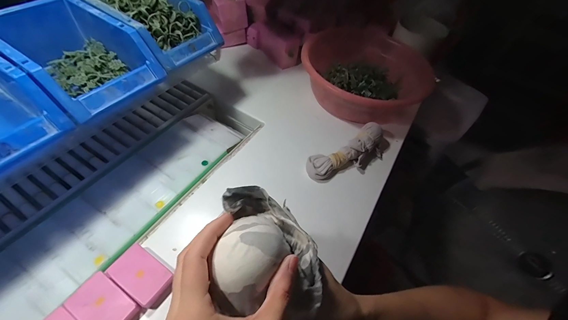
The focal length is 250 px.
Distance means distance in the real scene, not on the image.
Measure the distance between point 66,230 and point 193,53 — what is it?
304 millimetres

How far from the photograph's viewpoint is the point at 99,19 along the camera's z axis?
33.2 centimetres

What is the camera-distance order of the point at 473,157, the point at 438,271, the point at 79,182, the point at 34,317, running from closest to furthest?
1. the point at 34,317
2. the point at 79,182
3. the point at 438,271
4. the point at 473,157

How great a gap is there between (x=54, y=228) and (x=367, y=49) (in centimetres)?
67.4

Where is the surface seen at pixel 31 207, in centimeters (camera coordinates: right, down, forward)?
(-35.6, 6.8, 35.6)

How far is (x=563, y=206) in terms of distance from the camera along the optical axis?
61.3cm

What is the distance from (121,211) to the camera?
35.7 centimetres

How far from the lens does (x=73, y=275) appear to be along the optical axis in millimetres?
306

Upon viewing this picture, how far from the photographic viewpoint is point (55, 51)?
367 mm

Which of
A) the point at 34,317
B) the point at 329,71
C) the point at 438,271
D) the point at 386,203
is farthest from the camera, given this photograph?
the point at 438,271

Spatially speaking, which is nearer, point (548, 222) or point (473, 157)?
point (548, 222)

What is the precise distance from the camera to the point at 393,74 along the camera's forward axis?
0.574 metres

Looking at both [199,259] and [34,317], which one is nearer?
[199,259]

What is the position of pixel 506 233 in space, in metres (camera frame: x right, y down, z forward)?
(0.654, 0.216, 0.742)

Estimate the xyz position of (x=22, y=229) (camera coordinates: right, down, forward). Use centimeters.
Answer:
(-35.0, 9.3, 33.7)

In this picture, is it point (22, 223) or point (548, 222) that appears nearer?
point (22, 223)

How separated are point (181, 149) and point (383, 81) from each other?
1.446 feet

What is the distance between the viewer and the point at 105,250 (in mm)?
326

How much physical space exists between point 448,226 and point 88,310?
3.125 feet

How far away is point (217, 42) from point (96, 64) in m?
0.176

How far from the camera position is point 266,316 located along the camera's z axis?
16.3 centimetres

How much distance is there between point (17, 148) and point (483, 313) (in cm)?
52.2

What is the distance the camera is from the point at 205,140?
0.453 m
